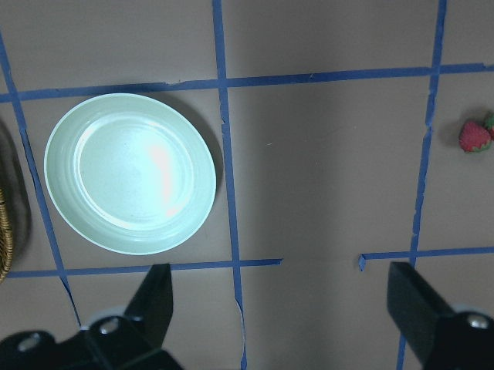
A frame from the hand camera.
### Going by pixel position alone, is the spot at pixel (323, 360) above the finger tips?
no

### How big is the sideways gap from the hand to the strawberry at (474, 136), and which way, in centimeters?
23.1 to the right

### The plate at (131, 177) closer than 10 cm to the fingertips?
no

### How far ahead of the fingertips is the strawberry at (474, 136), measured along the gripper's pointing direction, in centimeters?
26.4

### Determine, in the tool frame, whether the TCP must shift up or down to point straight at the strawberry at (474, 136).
up

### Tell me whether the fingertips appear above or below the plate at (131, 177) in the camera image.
below

